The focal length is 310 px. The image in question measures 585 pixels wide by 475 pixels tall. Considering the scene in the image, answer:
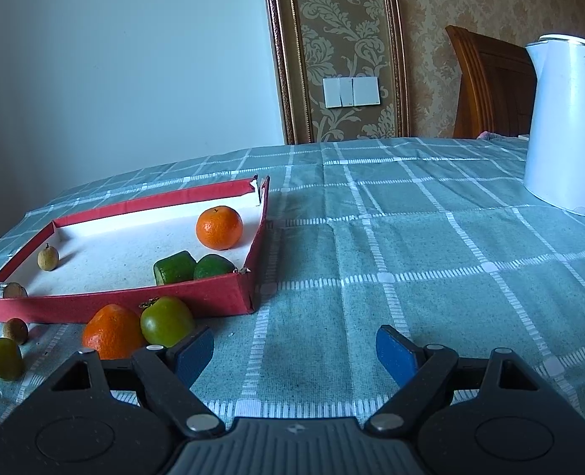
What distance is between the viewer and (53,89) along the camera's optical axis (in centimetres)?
69.0

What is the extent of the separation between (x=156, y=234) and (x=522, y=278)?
36.8 cm

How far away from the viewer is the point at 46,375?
16.1cm

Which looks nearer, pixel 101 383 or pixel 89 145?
pixel 101 383

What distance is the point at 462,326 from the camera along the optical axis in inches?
6.81

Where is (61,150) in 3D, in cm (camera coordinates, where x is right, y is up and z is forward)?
(-74.2, 29.3, 77.9)

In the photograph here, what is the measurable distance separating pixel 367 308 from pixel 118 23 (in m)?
1.01

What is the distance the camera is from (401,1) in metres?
0.78

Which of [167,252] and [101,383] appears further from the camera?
[167,252]

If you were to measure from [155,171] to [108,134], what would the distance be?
353 mm

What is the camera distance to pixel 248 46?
795 millimetres

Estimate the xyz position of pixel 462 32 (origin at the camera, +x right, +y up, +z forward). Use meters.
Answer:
(0.599, 0.748, 0.822)

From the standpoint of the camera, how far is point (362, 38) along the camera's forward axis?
779mm

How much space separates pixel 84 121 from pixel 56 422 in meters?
1.02

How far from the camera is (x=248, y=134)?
0.91m

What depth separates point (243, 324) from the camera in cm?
20.3

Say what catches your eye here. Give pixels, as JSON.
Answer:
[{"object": "small brown fruit", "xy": [16, 330]}, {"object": "white kettle", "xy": [571, 123]}]

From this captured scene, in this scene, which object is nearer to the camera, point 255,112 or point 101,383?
point 101,383
